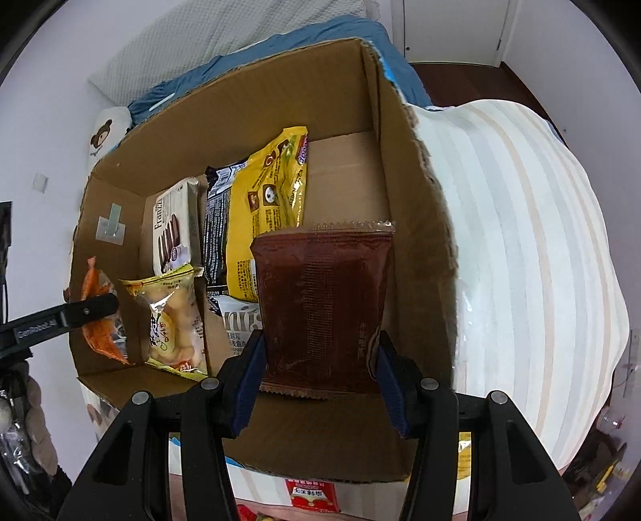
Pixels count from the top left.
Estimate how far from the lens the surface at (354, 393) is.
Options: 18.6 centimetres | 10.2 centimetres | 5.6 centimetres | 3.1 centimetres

10.2 centimetres

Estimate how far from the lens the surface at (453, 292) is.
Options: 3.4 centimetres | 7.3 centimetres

7.3 centimetres

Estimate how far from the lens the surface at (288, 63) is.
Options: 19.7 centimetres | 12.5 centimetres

12.5 centimetres

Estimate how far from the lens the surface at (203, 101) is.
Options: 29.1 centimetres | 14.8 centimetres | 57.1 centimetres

14.8 centimetres

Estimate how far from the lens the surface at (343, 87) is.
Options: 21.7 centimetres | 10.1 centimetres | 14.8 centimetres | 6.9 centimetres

14.8 centimetres

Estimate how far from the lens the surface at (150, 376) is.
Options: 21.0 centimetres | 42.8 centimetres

21.0 centimetres

